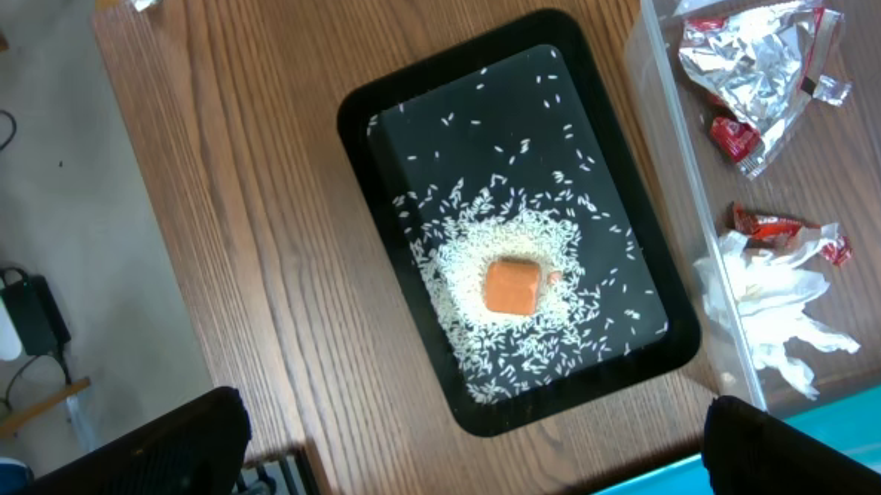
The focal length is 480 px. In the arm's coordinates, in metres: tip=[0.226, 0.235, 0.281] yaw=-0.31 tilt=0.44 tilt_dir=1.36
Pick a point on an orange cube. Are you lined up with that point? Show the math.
Orange cube: at (511, 286)
Spot straight below the gripper: (491, 283)
Gap right in the image: about 0.015 m
Gap up in the image: about -0.001 m
Image right, in the arm's axes = (cos(yaw), sin(yaw)) = (cos(-0.31), sin(-0.31)) = (0.952, -0.305)
Image up, in the arm's axes = (-sin(yaw), cos(yaw)) = (0.305, 0.952)
Move = gap right * image right + gap up * image up = 0.015 * (0.952, -0.305) + (-0.001) * (0.305, 0.952) = (0.014, -0.006) m
New position = tip + move = (0.226, 0.235) + (0.014, -0.006) = (0.240, 0.229) m
Length of the move = sqrt(0.014^2 + (-0.006)^2) = 0.015 m
Lined up (within 0.02 m)? 0.015 < 0.02, so yes
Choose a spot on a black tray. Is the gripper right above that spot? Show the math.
Black tray: at (624, 376)
Spot straight below the gripper: (491, 283)
Gap right in the image: about 0.104 m
Gap up in the image: about -0.072 m
Image right, in the arm's axes = (cos(yaw), sin(yaw)) = (cos(-0.31), sin(-0.31)) = (0.952, -0.305)
Image up, in the arm's axes = (-sin(yaw), cos(yaw)) = (0.305, 0.952)
Move = gap right * image right + gap up * image up = 0.104 * (0.952, -0.305) + (-0.072) * (0.305, 0.952) = (0.077, -0.100) m
New position = tip + move = (0.226, 0.235) + (0.077, -0.100) = (0.303, 0.135) m
Length of the move = sqrt(0.077^2 + (-0.100)^2) = 0.126 m
Lined up (within 0.02 m)? 0.126 >= 0.02, so no
